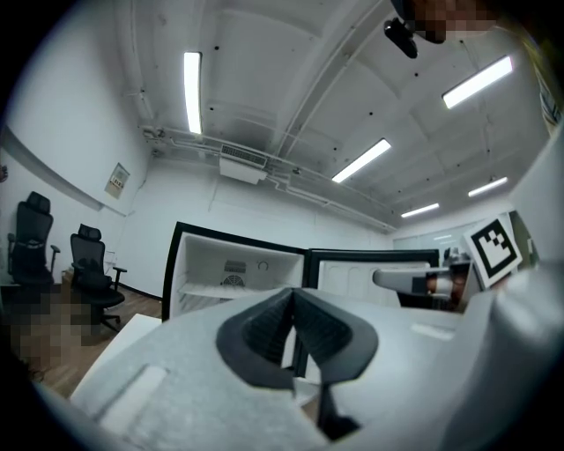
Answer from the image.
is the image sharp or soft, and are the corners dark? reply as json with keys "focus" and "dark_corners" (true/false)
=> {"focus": "soft", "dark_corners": true}
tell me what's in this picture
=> a fisheye view from a gripper with black fingers in a white room, facing what looks like an open mini fridge, with black office chairs off to the left and long lights on the ceiling.
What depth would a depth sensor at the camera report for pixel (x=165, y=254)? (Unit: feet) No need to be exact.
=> 7 feet
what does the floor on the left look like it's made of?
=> brown wood or wood-look planks
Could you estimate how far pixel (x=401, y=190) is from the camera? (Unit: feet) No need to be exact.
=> 10 feet
